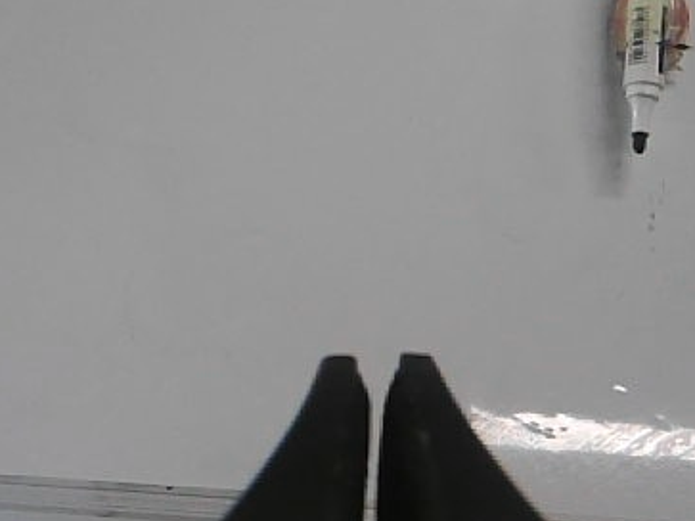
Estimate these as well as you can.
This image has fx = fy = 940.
State whether the marker appears left or right of the gripper. right
What distance along the pointing axis separates the jaws from the marker? Use inches. Just the number. 10.1
